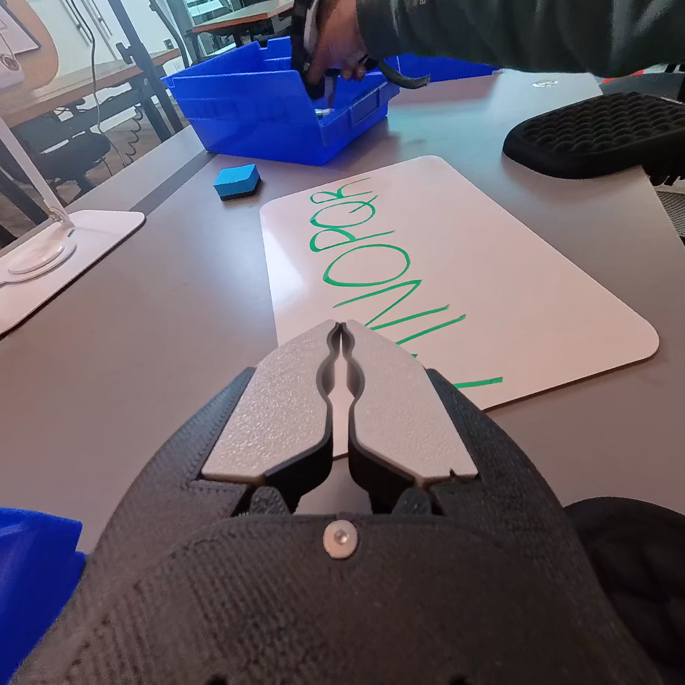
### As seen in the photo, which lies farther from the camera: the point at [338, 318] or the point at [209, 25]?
the point at [209, 25]

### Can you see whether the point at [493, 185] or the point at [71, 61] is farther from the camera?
the point at [71, 61]

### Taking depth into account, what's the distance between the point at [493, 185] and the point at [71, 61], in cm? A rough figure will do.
576 cm

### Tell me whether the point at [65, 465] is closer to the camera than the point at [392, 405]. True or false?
false

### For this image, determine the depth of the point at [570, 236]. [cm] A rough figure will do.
24 cm

